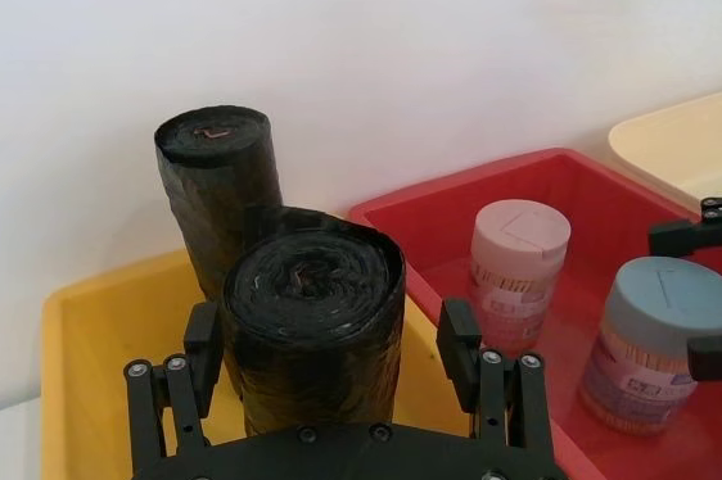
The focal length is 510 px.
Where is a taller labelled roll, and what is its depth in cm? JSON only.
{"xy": [216, 153], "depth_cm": 19.1}
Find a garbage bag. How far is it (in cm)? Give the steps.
Position in the image: (315, 290)
Edges: (224, 320), (401, 320)
Size in the image = 401 - 224 = 177 px
Physical size ≈ 5.1 cm
Distance = focal length × physical size / size in the image = 510 × 5.1 / 177 = 14.7 cm
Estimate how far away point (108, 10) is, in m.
0.21
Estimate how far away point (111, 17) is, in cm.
21.5
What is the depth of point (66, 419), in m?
0.23
